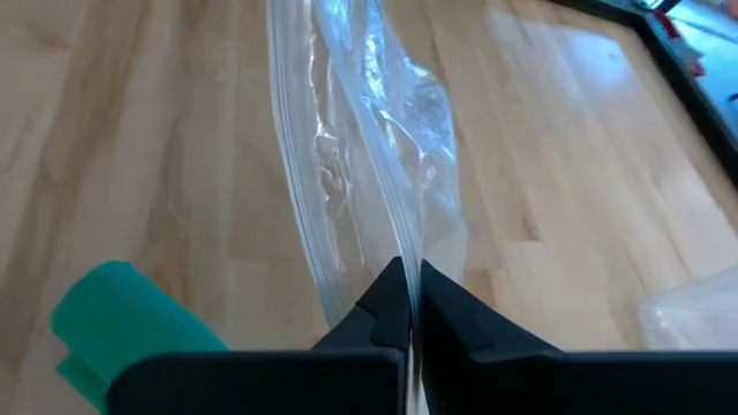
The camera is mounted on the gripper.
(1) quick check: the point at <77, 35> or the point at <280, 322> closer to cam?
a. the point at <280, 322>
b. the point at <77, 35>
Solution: a
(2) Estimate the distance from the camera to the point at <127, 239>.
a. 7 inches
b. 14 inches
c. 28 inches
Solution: a
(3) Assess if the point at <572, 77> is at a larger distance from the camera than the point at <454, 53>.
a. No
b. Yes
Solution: b
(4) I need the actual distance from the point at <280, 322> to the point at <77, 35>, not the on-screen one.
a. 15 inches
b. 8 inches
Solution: b
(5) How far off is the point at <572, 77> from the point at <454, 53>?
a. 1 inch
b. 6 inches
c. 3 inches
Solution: b
